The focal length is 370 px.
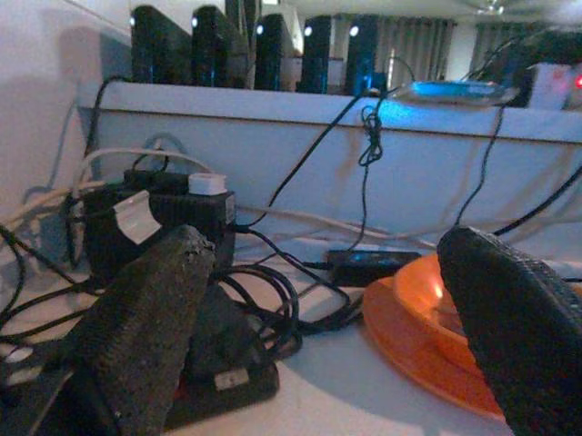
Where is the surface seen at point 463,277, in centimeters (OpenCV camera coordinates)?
(4.1, 1.4, 8.9)

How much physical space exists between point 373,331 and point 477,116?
12.17 inches

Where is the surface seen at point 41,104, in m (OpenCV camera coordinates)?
(-0.304, -0.141, 0.441)

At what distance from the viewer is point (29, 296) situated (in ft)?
1.289

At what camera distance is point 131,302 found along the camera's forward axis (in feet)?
0.222

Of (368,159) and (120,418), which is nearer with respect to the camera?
(120,418)

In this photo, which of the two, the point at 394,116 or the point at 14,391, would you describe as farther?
the point at 394,116

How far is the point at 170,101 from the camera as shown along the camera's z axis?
49.9 cm

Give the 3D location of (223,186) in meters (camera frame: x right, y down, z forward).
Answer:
(-0.090, -0.043, 0.474)

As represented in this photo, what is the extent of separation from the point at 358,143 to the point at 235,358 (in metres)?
0.327

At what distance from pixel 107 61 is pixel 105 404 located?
2.026ft

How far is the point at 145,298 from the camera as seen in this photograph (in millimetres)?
69

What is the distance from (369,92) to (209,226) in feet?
0.885

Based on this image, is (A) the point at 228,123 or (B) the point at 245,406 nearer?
(B) the point at 245,406

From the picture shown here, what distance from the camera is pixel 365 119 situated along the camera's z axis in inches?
18.07

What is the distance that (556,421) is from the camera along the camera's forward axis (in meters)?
0.060

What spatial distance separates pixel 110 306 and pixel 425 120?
0.477 meters

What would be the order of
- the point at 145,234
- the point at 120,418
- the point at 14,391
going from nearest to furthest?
the point at 120,418 < the point at 14,391 < the point at 145,234

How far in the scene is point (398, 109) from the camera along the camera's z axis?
0.472 m

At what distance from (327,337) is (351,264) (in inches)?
5.28

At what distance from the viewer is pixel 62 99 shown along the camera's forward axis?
473 mm

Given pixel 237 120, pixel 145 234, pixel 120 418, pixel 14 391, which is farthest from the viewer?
pixel 237 120

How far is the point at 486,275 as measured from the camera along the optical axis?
0.263 feet
